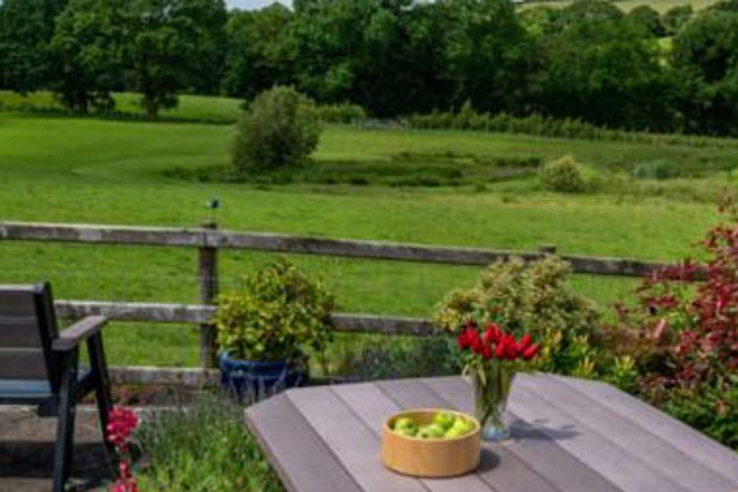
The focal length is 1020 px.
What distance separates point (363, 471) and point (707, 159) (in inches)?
1819

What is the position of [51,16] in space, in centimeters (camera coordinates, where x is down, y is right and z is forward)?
(-1532, -2117, 6750)

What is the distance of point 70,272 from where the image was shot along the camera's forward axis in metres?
15.4

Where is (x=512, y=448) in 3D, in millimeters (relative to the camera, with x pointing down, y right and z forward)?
(726, 516, 3680)

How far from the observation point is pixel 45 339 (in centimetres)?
549

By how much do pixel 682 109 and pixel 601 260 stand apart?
68293 millimetres

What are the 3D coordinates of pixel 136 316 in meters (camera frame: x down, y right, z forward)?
(0.51, -1.69, 7.43)

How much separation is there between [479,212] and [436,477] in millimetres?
26581

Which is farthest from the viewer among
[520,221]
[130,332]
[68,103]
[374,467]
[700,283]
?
[68,103]

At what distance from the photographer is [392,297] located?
15.7 m

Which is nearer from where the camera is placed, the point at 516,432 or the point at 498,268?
the point at 516,432

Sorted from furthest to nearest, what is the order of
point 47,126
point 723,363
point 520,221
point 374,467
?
point 47,126 → point 520,221 → point 723,363 → point 374,467

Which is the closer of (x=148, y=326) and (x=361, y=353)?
(x=361, y=353)

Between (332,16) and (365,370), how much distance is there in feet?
214

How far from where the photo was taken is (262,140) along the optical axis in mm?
39149

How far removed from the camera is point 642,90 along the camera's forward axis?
2826 inches

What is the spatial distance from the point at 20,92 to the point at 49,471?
6167cm

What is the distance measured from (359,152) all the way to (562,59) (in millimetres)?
32154

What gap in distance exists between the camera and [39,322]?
215 inches

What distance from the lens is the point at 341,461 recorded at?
11.4 feet

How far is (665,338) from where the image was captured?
659 centimetres

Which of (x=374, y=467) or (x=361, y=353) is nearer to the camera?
(x=374, y=467)

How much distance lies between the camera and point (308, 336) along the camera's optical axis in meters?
7.08
